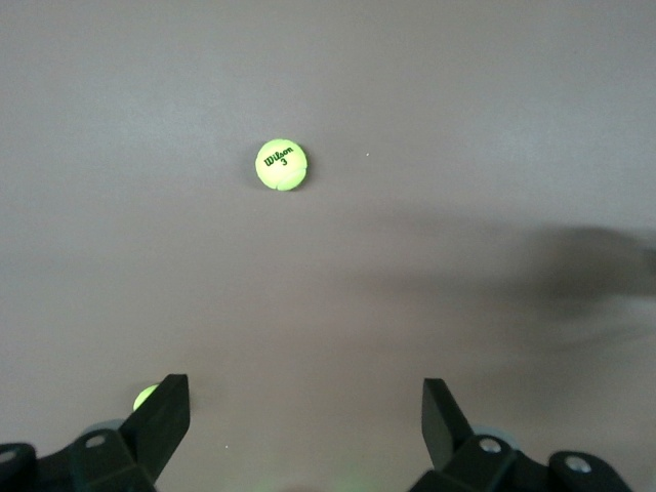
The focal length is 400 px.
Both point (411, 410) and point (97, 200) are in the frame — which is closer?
point (97, 200)

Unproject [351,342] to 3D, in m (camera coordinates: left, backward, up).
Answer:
(-0.032, -0.634, -0.147)

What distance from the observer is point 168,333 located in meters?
0.62

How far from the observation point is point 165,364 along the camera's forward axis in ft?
2.08

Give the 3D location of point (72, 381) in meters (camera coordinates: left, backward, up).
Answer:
(0.418, -0.636, -0.212)

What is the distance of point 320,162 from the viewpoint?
1.894ft

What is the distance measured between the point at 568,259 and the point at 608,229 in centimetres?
7.5

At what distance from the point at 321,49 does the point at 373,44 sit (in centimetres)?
7.3

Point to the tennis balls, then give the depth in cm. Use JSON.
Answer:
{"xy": [280, 165], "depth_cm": 51.5}

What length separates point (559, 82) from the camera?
0.56m

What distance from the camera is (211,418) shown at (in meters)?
0.66

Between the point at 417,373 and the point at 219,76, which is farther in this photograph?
the point at 417,373

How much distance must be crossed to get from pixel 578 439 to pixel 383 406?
13.68 inches

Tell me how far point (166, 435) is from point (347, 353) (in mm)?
523

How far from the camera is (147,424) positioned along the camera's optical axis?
11.7 cm

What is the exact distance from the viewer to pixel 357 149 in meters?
0.57

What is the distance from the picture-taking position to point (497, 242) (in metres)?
0.61

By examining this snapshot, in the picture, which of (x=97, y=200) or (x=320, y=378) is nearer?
(x=97, y=200)
